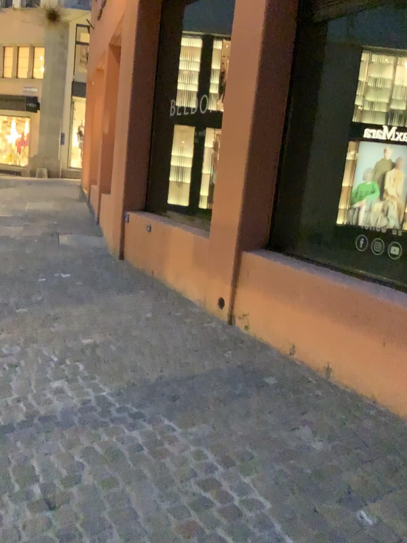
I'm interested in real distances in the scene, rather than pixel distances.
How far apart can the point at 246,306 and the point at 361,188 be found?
1358 mm

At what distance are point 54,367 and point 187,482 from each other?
1.52 metres

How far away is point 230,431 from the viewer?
2.79 metres

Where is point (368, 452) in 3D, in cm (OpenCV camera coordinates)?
(80, 87, 265)

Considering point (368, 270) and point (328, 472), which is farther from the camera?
point (368, 270)

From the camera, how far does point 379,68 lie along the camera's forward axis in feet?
11.8

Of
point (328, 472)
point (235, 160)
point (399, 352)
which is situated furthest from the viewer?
point (235, 160)

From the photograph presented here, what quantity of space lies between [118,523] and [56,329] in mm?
2418

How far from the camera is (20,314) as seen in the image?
4.59m

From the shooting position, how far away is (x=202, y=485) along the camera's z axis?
2.30 m

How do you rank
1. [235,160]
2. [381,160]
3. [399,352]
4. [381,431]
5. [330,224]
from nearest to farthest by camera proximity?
1. [381,431]
2. [399,352]
3. [381,160]
4. [330,224]
5. [235,160]

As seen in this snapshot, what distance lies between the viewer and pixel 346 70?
3.87 meters

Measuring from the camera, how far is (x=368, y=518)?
216 cm

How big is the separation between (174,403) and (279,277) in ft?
4.69

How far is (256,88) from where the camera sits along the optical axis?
4396 millimetres

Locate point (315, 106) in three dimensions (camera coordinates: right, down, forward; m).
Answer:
(0.86, -1.27, 4.18)

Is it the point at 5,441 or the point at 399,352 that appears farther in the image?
the point at 399,352

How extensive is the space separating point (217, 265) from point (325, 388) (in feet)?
5.75

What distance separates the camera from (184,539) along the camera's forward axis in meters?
1.97

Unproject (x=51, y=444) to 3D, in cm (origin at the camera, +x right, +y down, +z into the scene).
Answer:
(-71, 81, 257)

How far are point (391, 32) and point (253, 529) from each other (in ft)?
10.0

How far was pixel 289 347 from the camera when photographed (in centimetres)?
398
